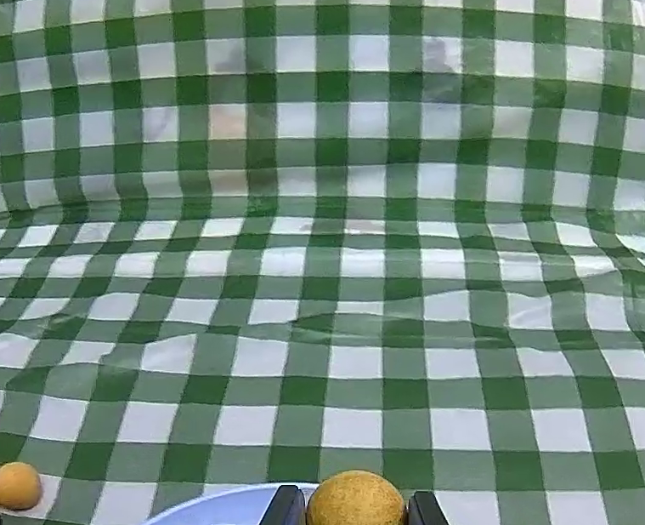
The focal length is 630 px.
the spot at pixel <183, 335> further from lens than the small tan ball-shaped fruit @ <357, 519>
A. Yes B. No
A. Yes
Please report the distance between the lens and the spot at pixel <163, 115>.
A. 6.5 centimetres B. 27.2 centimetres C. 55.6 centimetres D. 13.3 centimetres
C. 55.6 centimetres
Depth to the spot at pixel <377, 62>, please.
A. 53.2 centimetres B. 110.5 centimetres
A. 53.2 centimetres
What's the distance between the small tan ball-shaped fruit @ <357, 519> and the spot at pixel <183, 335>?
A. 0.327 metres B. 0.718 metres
A. 0.327 metres
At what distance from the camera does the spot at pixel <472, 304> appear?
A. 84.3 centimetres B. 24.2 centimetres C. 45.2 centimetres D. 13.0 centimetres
C. 45.2 centimetres
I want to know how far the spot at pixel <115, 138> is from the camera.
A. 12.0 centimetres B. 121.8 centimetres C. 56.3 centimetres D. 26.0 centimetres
C. 56.3 centimetres
